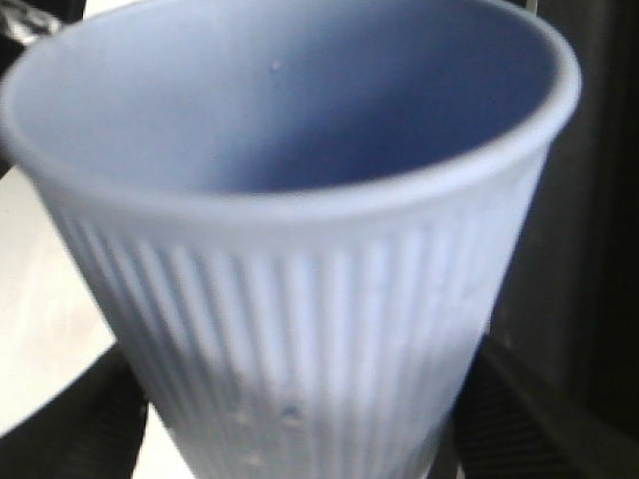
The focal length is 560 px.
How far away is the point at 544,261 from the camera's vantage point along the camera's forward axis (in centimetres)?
34.9

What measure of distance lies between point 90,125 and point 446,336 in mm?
68

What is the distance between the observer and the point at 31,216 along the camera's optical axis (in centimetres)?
38.4

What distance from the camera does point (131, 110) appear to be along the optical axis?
105 mm

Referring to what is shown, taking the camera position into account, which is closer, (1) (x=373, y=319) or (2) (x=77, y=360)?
(1) (x=373, y=319)

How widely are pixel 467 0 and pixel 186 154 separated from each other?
6.2 cm

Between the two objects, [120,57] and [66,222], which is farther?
[120,57]

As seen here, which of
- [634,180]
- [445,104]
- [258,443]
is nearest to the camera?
[258,443]

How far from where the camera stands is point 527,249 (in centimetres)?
35.2

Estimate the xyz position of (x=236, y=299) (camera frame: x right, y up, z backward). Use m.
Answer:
(-0.009, -0.007, -0.062)

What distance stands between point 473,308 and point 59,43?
77 mm

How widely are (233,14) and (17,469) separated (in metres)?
0.088

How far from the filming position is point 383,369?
0.075 m

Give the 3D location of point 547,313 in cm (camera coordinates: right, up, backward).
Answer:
(13.7, -4.4, -34.8)

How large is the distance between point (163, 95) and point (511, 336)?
0.963 ft

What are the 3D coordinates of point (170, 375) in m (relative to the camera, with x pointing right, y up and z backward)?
(-0.021, -0.019, -0.080)

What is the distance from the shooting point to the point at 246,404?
3.08 inches

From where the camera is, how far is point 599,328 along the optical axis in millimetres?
330

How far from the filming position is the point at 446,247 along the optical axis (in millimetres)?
64

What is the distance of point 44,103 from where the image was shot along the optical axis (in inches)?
3.36

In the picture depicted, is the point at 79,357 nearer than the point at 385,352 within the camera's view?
No

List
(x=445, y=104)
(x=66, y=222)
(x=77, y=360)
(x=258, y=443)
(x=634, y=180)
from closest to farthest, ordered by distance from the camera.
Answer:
1. (x=66, y=222)
2. (x=258, y=443)
3. (x=445, y=104)
4. (x=634, y=180)
5. (x=77, y=360)

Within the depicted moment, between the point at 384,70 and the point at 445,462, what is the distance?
0.074 metres
